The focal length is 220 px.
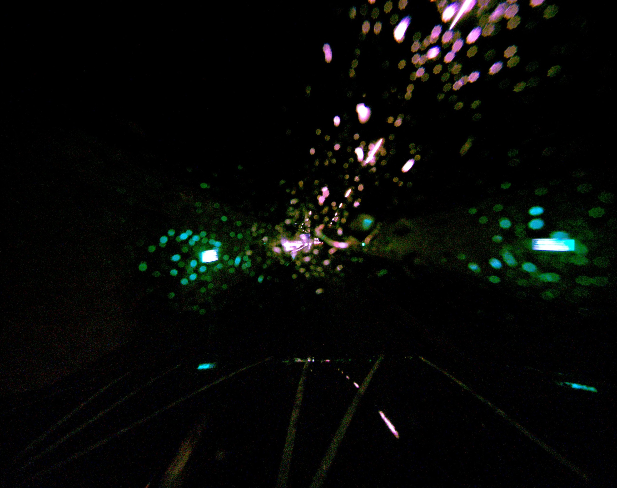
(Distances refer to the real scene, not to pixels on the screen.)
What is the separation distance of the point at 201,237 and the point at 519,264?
956 centimetres

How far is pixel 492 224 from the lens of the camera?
25.6ft

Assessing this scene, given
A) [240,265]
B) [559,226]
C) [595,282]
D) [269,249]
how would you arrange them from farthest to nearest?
[269,249], [240,265], [559,226], [595,282]

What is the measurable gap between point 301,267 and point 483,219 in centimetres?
1055

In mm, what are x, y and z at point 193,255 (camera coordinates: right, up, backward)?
(-2903, -235, -5424)

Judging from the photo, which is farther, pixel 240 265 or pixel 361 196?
pixel 361 196

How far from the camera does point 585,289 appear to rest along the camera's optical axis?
513cm

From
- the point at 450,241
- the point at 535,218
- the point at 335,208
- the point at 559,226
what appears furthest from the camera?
the point at 335,208

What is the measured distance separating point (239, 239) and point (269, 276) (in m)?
3.15

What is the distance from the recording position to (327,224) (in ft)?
126

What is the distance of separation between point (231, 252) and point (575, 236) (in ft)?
32.2

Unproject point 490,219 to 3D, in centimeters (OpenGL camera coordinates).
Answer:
(662, 99, -796)

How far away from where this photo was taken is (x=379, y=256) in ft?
74.2

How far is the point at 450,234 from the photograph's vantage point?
10.4 metres

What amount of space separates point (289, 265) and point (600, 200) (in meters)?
15.0

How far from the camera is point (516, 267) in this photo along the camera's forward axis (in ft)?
22.6

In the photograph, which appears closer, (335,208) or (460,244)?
(460,244)

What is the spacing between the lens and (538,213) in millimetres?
6215

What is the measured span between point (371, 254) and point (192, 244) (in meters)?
22.8

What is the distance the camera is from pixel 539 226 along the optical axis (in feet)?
20.3

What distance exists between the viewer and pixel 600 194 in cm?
486

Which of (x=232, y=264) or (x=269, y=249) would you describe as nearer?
(x=232, y=264)

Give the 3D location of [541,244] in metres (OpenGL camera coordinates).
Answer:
(6.54, 0.06, -6.11)
